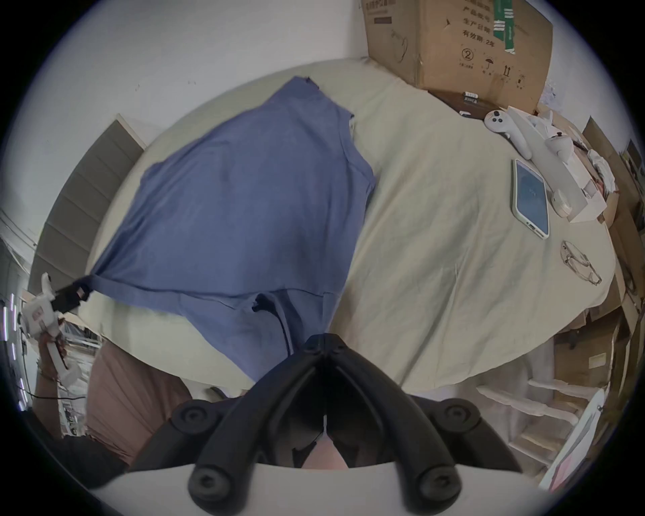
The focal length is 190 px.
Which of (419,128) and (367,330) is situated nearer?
(367,330)

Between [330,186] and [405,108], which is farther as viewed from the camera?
[405,108]

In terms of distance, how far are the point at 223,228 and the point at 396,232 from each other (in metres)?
0.226

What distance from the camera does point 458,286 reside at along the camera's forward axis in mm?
157

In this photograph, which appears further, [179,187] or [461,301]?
[179,187]

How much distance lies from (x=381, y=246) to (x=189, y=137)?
0.705m

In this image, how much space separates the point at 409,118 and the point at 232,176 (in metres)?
0.338

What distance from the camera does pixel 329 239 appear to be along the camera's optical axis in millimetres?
208

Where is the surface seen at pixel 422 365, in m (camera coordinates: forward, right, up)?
(0.142, 0.092, -0.098)

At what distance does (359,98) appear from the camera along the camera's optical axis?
12.81 inches

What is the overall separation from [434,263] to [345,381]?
0.498 feet

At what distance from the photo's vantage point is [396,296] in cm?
16.8

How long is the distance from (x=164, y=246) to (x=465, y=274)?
17.32 inches

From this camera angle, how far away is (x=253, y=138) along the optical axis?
320 mm

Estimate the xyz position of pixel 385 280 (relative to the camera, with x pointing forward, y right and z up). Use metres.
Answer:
(0.176, 0.061, -0.021)

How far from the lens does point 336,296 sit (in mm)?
183

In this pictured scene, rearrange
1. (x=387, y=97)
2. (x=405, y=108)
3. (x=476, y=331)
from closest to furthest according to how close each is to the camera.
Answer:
(x=476, y=331), (x=405, y=108), (x=387, y=97)

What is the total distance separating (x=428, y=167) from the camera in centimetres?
21.6

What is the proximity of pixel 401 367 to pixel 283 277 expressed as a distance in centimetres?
15.0

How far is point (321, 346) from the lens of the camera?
9.2cm

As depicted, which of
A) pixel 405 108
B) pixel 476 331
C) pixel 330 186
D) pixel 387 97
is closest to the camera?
pixel 476 331

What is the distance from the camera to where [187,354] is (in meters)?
0.194

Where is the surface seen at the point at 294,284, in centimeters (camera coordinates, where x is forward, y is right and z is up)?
(19.8, -2.9, -2.7)
